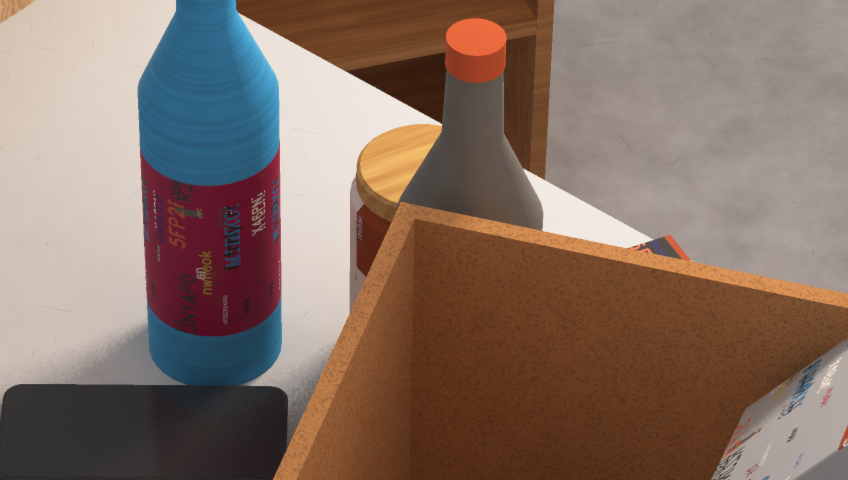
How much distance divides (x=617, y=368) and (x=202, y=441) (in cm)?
27.2

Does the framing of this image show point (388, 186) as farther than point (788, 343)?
Yes

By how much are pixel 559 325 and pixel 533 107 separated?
143.9cm

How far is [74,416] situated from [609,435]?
12.56 inches

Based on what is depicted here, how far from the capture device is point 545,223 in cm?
212.2

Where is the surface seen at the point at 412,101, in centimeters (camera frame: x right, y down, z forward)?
(-1.1, -13.2, 341.6)

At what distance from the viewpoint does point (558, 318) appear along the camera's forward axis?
180.2 centimetres

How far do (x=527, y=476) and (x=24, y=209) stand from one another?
40.5 cm

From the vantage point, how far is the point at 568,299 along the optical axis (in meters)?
1.792

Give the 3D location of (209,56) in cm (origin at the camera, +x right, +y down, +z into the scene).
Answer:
(-11.3, -9.6, 187.5)

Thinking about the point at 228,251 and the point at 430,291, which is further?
the point at 228,251

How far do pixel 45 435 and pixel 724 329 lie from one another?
41.1 centimetres

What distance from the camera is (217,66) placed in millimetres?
1878

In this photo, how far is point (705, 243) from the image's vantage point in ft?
10.801

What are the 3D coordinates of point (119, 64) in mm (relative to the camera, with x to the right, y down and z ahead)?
(-190, -110, 2229)

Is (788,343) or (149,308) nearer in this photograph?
(788,343)

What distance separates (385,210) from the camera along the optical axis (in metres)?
1.922

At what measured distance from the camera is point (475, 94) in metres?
1.772

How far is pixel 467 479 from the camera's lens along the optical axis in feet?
6.219

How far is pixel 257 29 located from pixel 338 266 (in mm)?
231

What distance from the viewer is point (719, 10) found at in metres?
3.557
